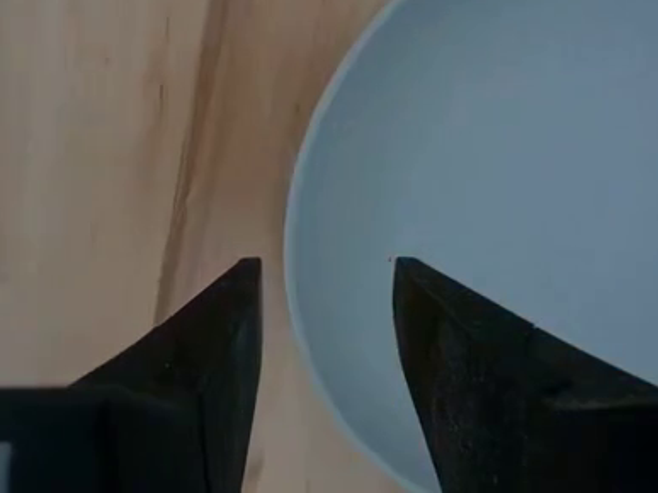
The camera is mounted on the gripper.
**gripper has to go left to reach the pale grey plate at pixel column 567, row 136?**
no

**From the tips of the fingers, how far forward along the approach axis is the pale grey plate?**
8.6 cm

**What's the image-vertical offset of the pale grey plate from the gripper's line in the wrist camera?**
1.0 cm up

